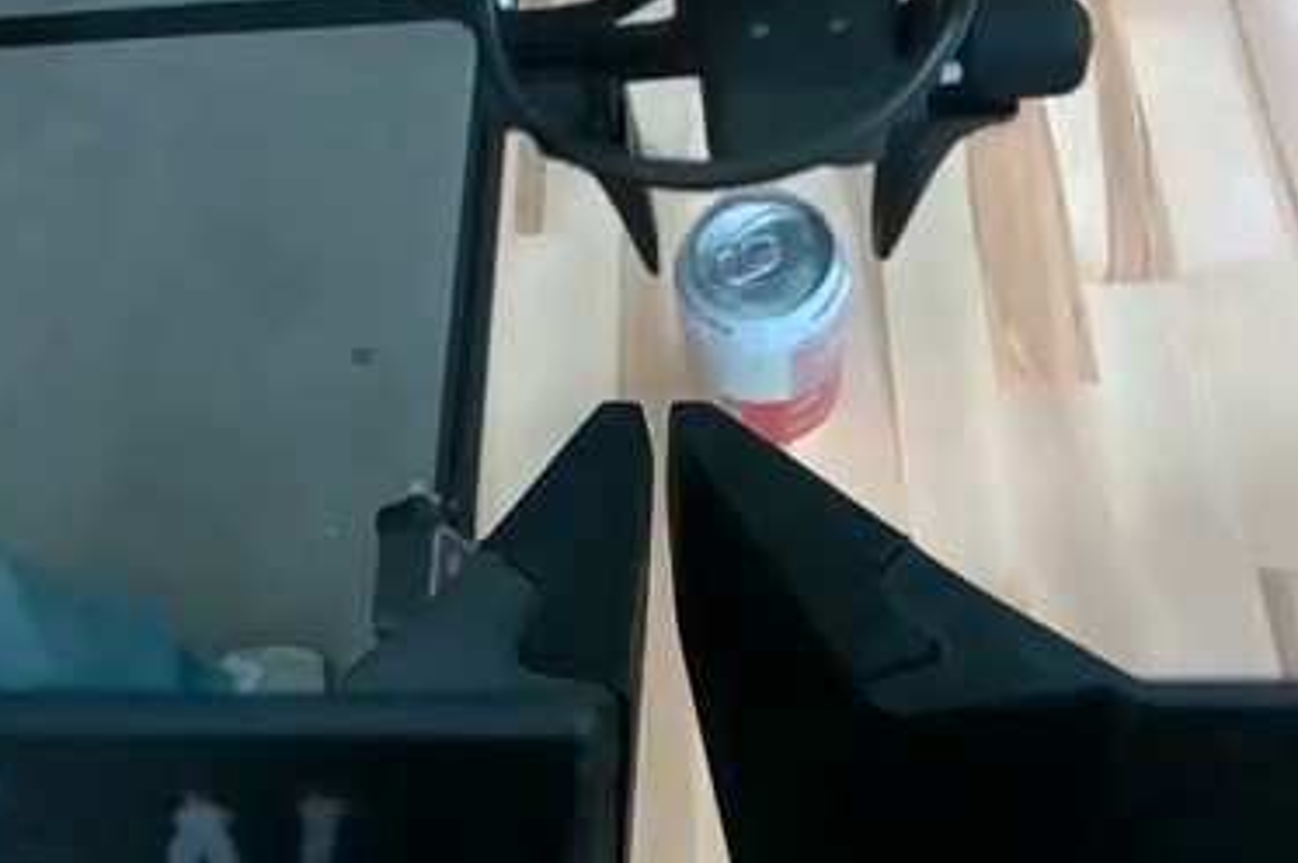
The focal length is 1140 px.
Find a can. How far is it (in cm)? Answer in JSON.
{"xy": [763, 280], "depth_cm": 40.9}
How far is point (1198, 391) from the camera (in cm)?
48.0
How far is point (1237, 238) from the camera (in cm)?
51.0
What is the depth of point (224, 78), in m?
1.809
